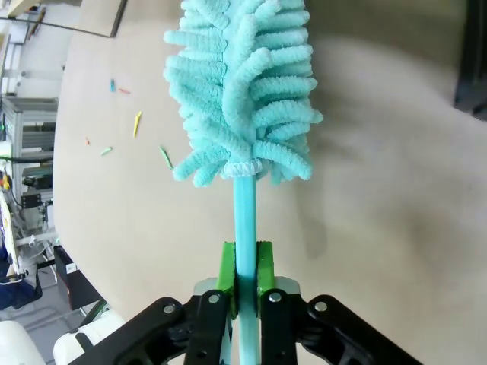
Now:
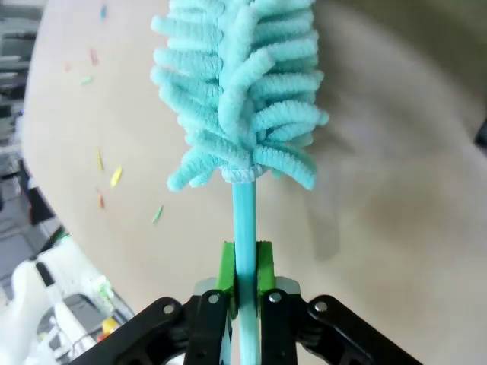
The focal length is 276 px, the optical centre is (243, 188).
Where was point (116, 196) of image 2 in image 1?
[147, 254]
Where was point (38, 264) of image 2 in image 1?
[77, 335]
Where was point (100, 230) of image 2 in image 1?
[135, 292]
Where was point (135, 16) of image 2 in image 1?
[141, 85]
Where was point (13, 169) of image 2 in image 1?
[47, 257]
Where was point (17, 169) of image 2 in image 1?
[51, 257]
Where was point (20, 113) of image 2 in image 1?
[50, 202]
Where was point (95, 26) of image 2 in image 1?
[108, 100]
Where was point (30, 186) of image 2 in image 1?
[66, 272]
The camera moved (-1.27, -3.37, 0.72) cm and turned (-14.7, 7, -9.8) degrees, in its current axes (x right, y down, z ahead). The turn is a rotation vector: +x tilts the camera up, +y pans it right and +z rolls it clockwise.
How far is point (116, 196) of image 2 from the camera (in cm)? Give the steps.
In image 1: (147, 254)
Lens distortion: too large to triangulate
Estimated depth ~ 30.2 cm
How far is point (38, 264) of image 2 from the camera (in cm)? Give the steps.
In image 1: (77, 335)
Lens distortion: too large to triangulate
Estimated depth ~ 42.9 cm
